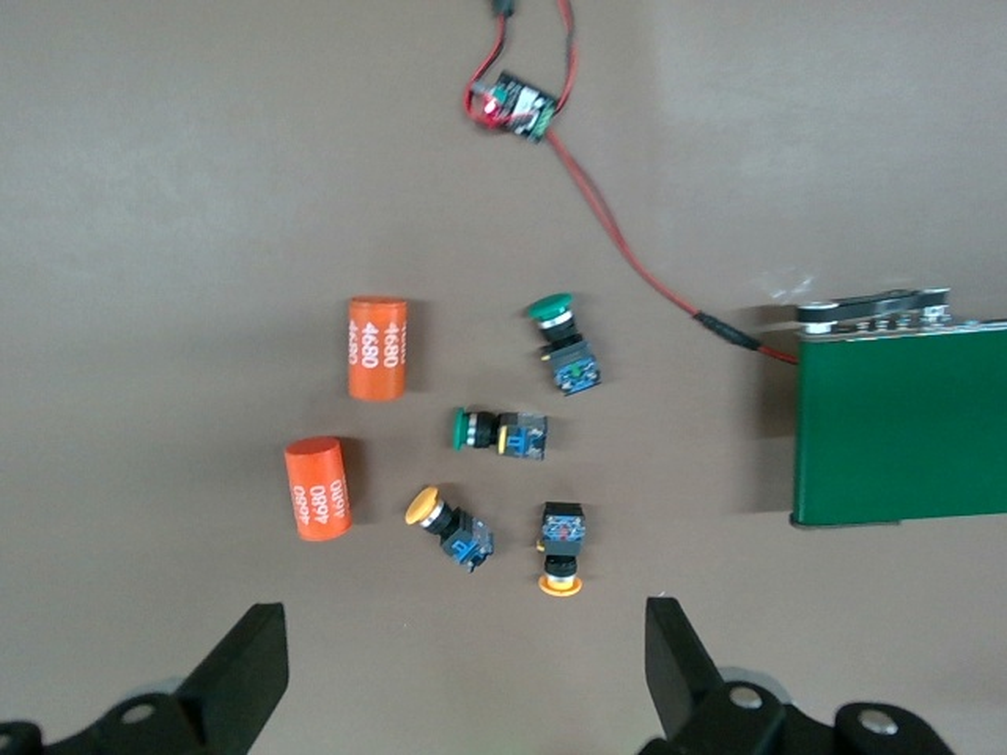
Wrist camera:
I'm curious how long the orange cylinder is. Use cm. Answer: 9.0 centimeters
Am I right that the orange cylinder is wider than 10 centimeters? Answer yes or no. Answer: No
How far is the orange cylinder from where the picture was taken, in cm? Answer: 51.6 centimeters
